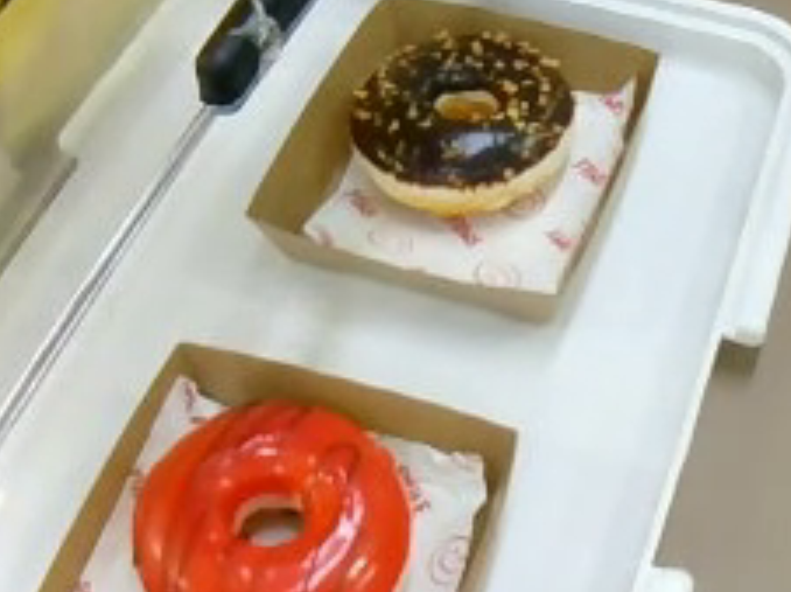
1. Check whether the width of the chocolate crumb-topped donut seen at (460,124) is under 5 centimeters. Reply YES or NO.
NO
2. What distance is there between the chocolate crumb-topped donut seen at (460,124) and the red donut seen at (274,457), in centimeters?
17.1 centimeters
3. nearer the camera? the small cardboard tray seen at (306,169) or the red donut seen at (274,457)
The red donut
